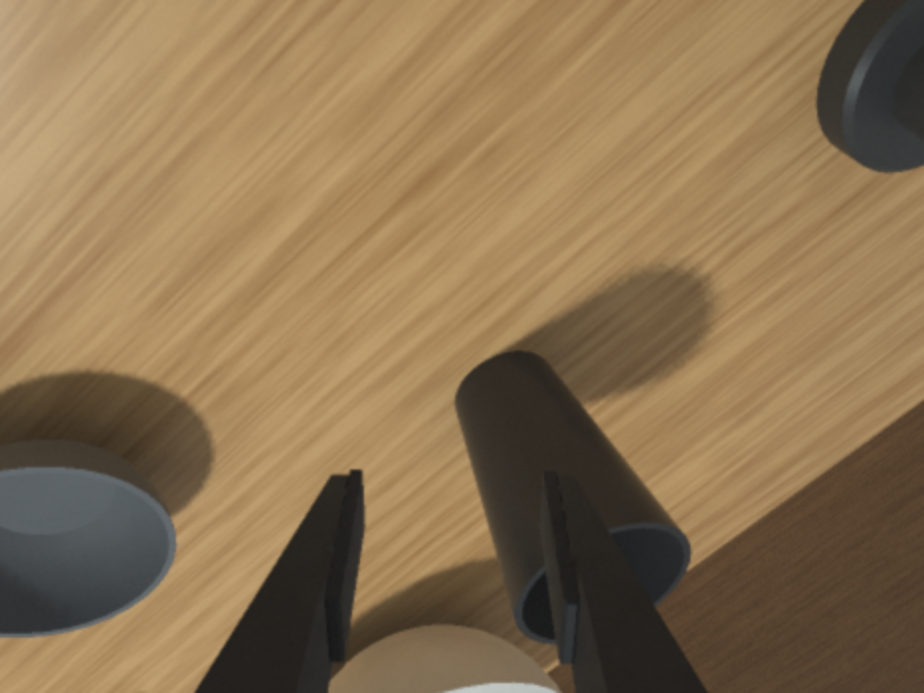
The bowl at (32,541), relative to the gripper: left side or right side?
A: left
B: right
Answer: A
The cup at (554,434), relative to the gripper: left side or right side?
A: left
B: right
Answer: B
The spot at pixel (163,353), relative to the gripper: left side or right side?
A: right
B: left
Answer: B
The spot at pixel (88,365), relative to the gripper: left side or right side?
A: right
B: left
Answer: B
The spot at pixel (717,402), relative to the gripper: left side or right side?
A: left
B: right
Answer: B
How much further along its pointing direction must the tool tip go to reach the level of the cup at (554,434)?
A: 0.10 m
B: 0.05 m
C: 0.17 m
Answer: C
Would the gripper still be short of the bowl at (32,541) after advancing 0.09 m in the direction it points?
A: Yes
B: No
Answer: A
